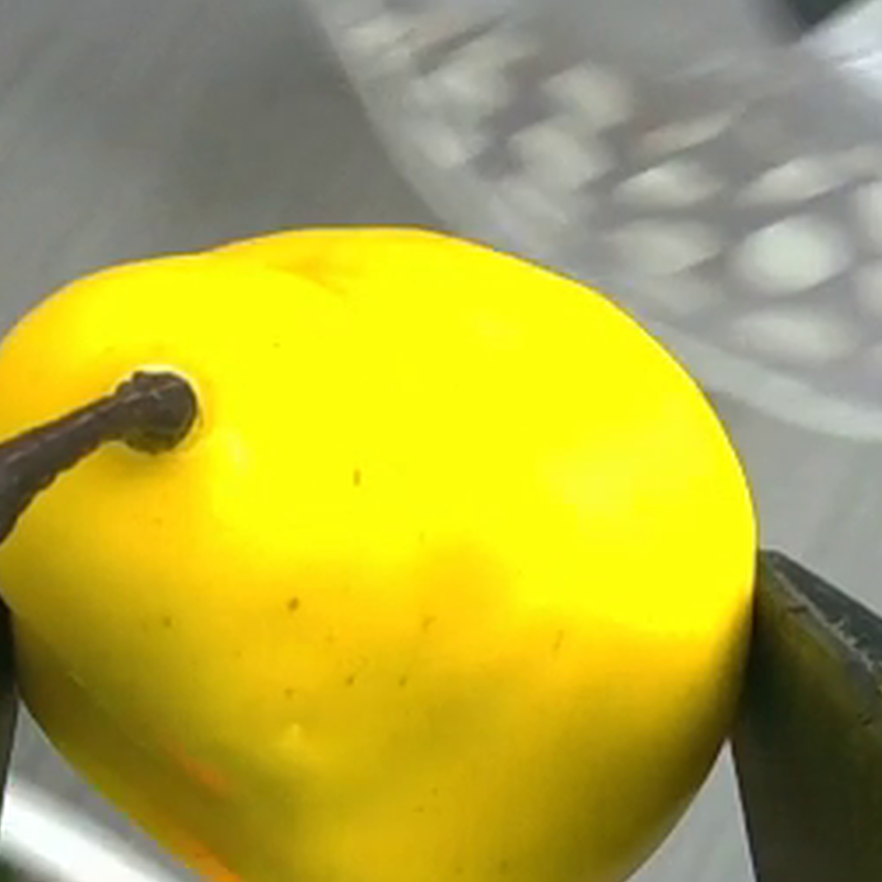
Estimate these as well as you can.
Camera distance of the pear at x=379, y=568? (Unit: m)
0.107 meters.
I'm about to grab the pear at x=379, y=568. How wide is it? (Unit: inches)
3.0 inches.
